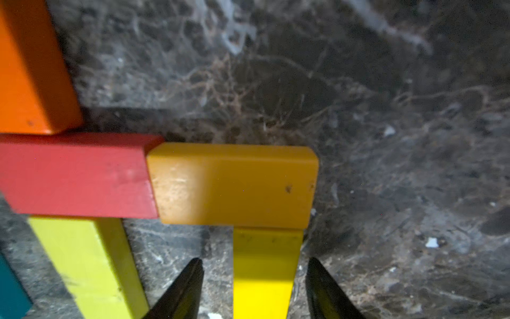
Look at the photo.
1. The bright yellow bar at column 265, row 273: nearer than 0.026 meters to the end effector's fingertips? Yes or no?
yes
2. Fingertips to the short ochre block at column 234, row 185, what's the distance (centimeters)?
My estimate: 5.1 centimeters.
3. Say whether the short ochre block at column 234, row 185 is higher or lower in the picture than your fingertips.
In the picture, the short ochre block at column 234, row 185 appears higher than the fingertips.
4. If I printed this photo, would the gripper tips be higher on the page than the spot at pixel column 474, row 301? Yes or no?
Yes.
